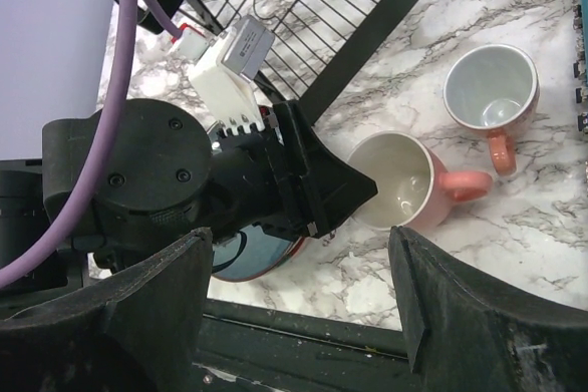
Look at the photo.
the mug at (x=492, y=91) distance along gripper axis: 21 cm.
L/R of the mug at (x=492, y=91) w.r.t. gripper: Right.
